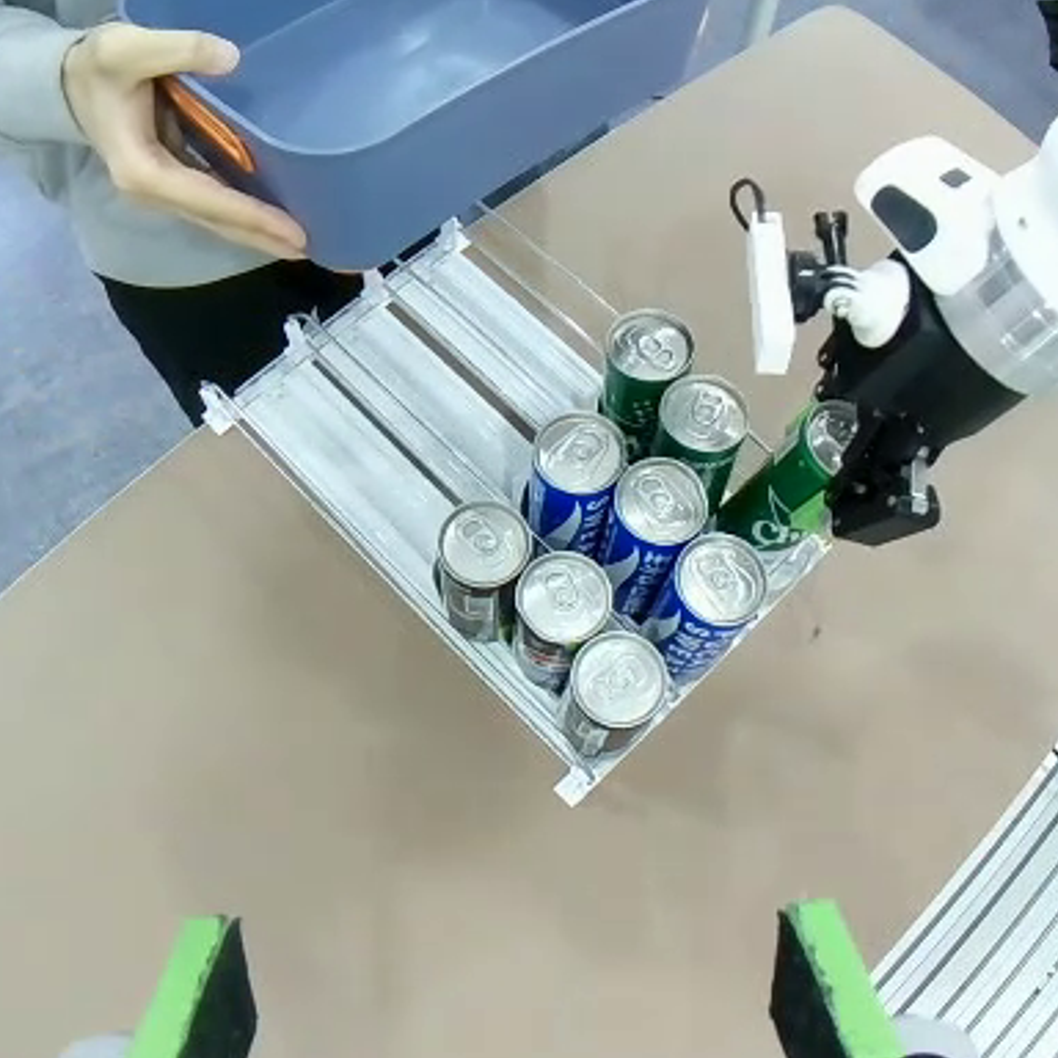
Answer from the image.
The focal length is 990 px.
Query: To set a sponge in the opposite half of the image from the green can at pixel (775, 508), should the robot put it in the right or left half?
Result: left
Query: Suppose you trimmed away the right half of the picture. Would most of the green can at pixel (775, 508) remain?
Result: no
